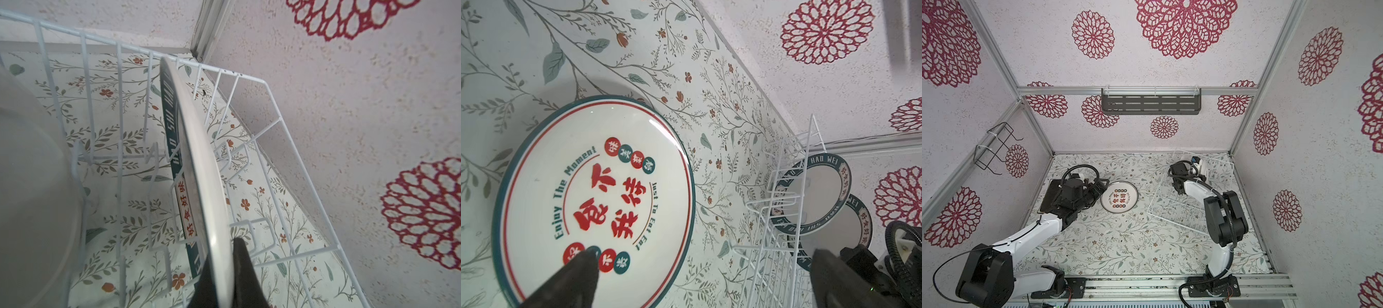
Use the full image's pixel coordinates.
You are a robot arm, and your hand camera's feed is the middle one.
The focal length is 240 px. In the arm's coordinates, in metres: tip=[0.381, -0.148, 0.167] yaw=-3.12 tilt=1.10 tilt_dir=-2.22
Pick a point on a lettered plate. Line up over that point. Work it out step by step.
Lettered plate: pixel (594, 210)
Going straight down, the gripper lands at: (543, 236)
Error right in the picture ≈ 0.039 m
Error up in the picture ≈ 0.019 m
Picture right, in the arm's axes = (cos(yaw), sin(yaw)) = (cos(-3.12), sin(-3.12)) = (-1.000, -0.022)
Picture up, in the arm's axes = (-sin(yaw), cos(yaw)) = (0.022, -1.000)
Move = error right × picture right + error up × picture up = 0.039 × (-1.000, -0.022) + 0.019 × (0.022, -1.000) = (-0.039, -0.020) m
Goal = tip + move = (0.381, -0.148) + (-0.039, -0.020) = (0.342, -0.168) m
Length of the move = √((-0.039)² + (-0.020)²) = 0.044 m
Already lined up (within 0.02 m)? 0.044 ≥ 0.02, so no
